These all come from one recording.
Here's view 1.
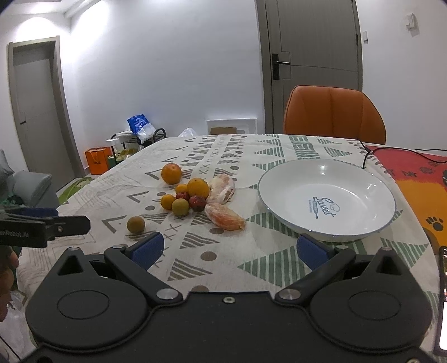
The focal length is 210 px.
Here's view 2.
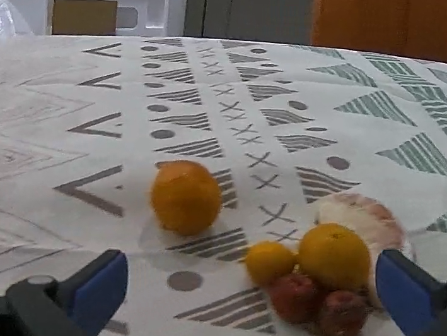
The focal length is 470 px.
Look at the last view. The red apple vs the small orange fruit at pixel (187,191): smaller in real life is the red apple.
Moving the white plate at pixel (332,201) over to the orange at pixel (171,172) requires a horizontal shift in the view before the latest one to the left.
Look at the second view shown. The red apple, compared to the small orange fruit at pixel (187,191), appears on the right side in the image.
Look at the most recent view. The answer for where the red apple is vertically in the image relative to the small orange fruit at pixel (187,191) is down.
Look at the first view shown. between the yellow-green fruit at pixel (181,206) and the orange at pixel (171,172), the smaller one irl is the yellow-green fruit.
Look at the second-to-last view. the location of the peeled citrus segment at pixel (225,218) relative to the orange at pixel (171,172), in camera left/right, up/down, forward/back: 11 centimeters to the right, 7 centimeters down and 12 centimeters back
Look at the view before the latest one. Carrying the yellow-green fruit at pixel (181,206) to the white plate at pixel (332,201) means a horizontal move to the right in the frame.
